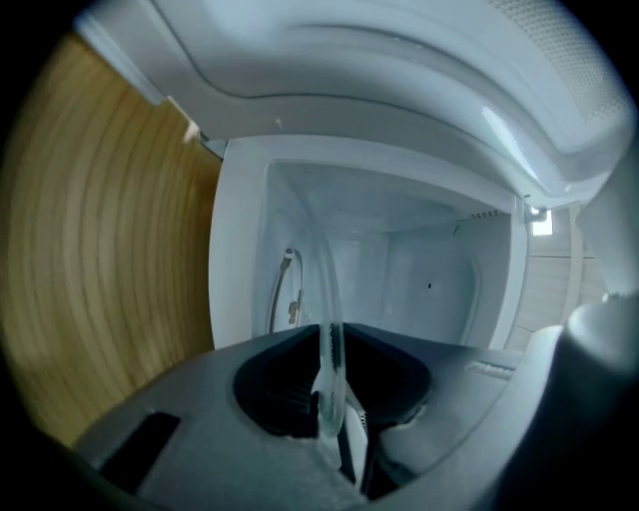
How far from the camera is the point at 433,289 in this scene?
158mm

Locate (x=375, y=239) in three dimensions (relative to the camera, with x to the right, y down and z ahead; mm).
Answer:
(87, -23, 236)

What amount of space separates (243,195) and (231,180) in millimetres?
11

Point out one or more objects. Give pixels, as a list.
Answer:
- turntable plate (332, 298)

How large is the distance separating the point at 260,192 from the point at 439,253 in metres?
0.19

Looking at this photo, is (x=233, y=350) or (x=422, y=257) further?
(x=422, y=257)

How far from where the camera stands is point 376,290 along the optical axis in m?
0.24

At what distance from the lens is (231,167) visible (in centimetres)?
6.5

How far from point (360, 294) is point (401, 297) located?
66 millimetres

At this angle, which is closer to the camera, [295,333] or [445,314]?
[295,333]

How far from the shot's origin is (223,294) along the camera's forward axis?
8.4 centimetres

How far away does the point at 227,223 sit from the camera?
0.221 feet

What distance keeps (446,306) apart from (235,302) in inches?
7.89

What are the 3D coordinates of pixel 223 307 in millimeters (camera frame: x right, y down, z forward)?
(-65, 36, 86)

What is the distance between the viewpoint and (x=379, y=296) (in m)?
0.24

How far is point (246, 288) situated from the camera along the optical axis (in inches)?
3.15

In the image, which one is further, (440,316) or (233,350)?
(440,316)

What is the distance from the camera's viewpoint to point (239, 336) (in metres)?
0.08
